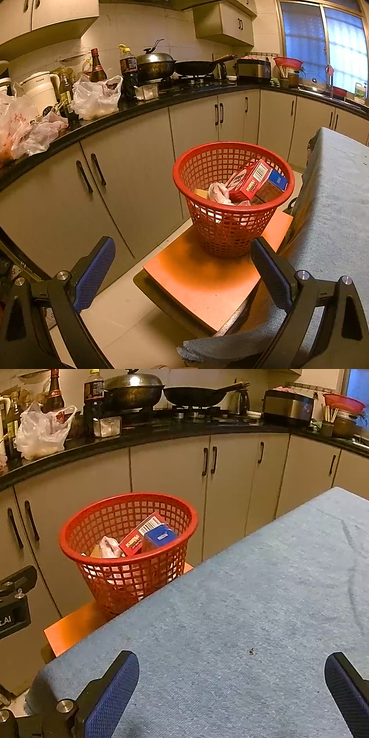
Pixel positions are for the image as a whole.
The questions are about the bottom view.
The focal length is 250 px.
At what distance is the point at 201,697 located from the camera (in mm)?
152

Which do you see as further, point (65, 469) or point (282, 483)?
point (282, 483)

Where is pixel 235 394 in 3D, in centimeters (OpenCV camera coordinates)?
(31.0, -118.2, 155.8)

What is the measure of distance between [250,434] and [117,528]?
100.5 cm

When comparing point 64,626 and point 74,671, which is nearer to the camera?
point 74,671

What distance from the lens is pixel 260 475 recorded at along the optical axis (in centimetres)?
140.0

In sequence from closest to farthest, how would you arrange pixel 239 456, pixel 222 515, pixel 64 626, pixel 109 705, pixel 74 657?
1. pixel 109 705
2. pixel 74 657
3. pixel 64 626
4. pixel 239 456
5. pixel 222 515

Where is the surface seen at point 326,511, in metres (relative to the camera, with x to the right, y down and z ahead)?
(0.262, -0.085, 0.414)

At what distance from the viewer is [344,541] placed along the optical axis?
1.080ft

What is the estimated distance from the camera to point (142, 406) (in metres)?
0.95

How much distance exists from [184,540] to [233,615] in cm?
13.5

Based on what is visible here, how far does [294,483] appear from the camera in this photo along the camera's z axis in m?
1.54

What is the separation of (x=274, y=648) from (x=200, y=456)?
3.163 ft

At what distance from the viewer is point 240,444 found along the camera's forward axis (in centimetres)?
114.9

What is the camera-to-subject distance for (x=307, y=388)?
5.206 feet

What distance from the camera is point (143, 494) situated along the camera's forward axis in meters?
0.44

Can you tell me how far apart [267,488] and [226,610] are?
57.64 inches
